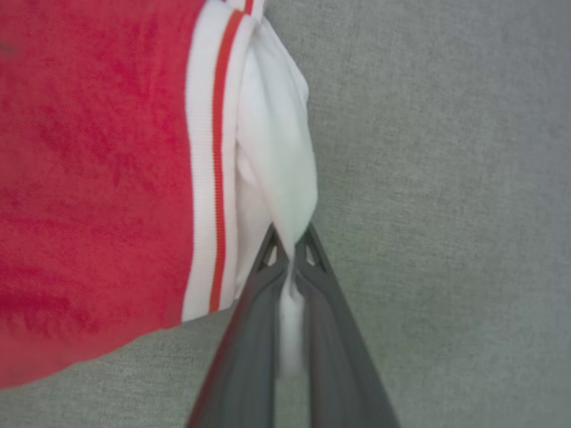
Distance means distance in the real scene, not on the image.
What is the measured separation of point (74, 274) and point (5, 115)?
6.9 centimetres

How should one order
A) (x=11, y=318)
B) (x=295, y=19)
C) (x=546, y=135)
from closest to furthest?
(x=11, y=318) < (x=295, y=19) < (x=546, y=135)

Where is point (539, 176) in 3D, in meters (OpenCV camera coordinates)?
(0.144, -0.021, 0.159)

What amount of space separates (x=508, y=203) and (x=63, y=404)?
0.763 feet

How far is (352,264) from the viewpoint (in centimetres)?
13.6

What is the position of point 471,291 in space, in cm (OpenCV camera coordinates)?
(9.6, 4.0, 14.8)

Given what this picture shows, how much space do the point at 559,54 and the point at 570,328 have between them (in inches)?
6.58

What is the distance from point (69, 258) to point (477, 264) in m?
0.19

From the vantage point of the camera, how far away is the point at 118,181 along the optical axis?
11.8cm

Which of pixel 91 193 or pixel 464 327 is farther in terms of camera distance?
pixel 464 327

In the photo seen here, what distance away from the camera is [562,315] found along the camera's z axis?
15.9 cm

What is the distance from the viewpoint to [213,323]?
4.92 inches

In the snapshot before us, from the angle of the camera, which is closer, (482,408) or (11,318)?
(11,318)

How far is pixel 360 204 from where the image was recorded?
5.40 inches

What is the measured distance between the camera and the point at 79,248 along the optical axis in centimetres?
11.7

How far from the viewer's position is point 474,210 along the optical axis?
0.15 meters

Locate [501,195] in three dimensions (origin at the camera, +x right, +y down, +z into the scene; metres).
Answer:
(0.116, -0.010, 0.153)

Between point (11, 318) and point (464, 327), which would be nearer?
point (11, 318)

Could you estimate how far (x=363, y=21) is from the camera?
14.2cm

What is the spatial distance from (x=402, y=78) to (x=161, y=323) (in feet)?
0.52

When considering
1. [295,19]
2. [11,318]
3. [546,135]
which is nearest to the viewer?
[11,318]

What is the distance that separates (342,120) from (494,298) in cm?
12.3

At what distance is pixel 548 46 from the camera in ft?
0.56
